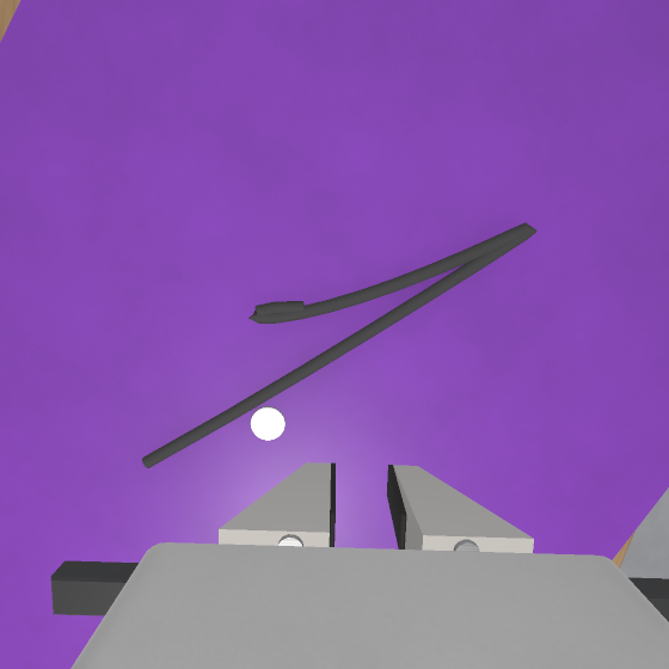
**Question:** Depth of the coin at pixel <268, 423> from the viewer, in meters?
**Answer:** Approximately 0.265 meters.

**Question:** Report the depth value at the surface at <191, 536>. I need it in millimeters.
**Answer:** Depth: 277 millimeters.

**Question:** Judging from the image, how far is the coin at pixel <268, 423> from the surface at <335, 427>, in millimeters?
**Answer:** Estimated: 37 millimeters.

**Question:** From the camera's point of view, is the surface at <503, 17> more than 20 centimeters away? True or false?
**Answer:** true

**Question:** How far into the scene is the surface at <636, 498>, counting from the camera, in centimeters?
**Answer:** Maybe 27.9 centimeters.

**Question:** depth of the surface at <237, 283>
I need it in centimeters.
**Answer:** It's roughly 25.4 centimeters from the lens.

